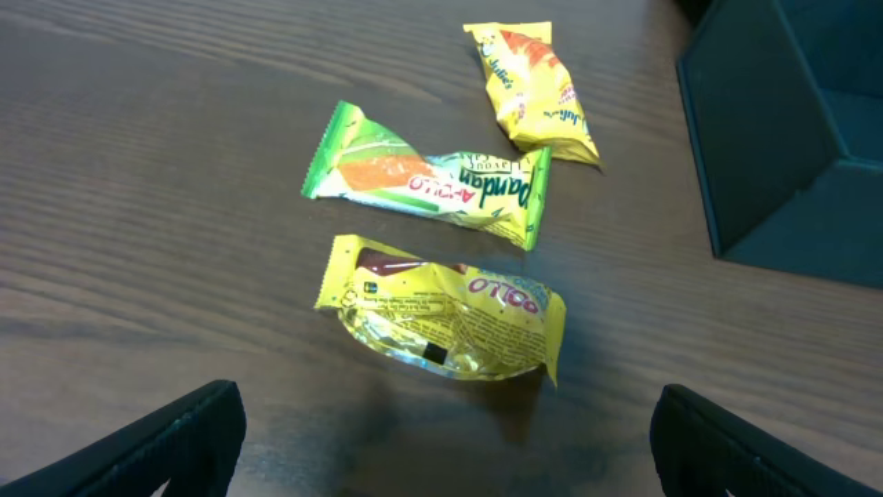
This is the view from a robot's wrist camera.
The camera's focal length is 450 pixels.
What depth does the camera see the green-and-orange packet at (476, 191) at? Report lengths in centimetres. 22.3cm
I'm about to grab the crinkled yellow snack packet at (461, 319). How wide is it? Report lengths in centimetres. 4.7cm
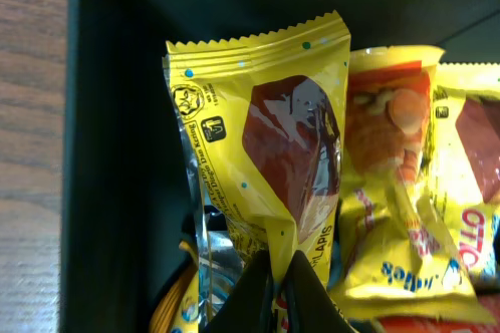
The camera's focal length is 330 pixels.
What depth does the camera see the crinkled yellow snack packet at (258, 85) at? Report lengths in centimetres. 7.7cm
